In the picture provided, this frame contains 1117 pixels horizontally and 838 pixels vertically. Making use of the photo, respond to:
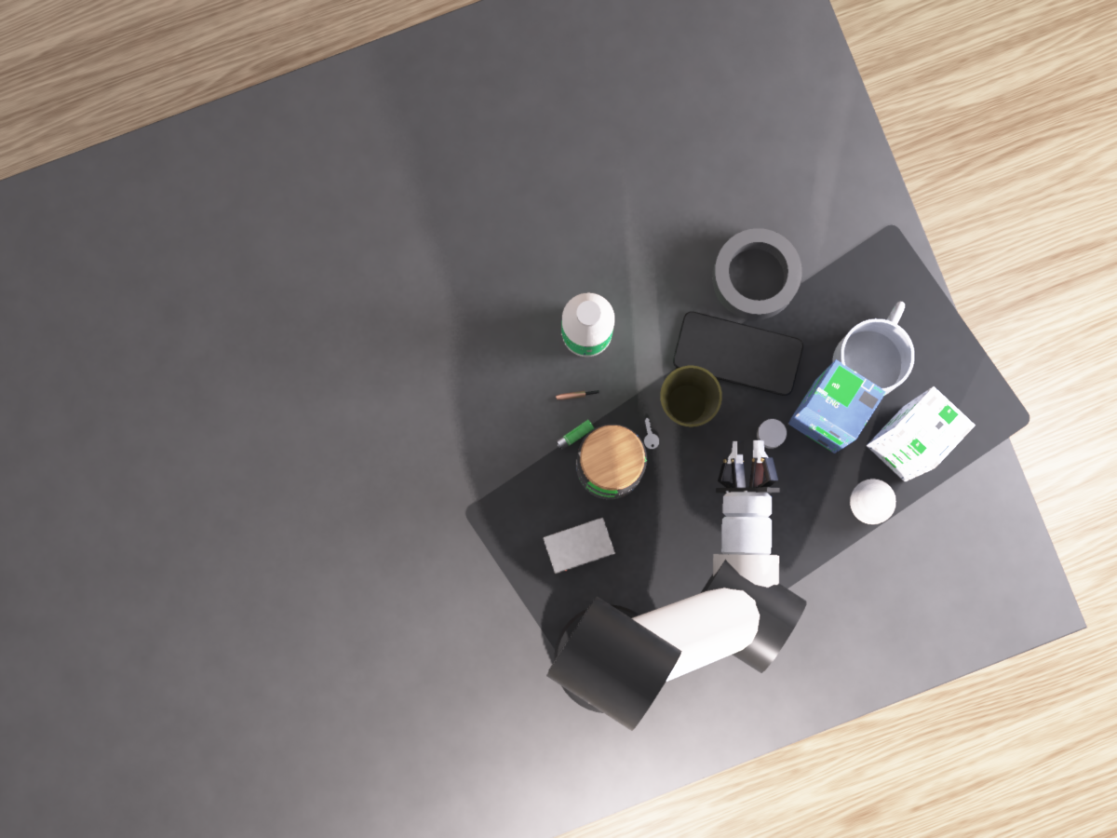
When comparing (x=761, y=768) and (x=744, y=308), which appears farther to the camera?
(x=761, y=768)

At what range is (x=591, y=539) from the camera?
8.609 feet

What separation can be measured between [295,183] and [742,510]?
730mm

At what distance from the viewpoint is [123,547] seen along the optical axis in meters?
2.648

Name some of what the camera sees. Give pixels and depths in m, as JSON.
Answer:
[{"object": "battery", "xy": [574, 435], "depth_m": 2.649}, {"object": "cup", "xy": [691, 396], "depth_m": 2.665}]

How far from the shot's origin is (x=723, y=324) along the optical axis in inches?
105.15

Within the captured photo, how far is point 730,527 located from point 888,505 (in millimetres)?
227

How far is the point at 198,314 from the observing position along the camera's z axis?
268.0 cm

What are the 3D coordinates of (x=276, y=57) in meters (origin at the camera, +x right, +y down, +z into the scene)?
(-0.476, -0.612, 3.496)

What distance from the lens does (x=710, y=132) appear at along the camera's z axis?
270.7cm

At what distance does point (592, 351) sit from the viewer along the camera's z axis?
103.51 inches

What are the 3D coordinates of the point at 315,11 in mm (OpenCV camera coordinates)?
(-413, -690, 3504)

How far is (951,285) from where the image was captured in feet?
11.339

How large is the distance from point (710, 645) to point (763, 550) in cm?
17.6

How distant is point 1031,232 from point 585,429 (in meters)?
1.162

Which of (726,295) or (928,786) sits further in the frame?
(928,786)

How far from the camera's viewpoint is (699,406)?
266.4cm
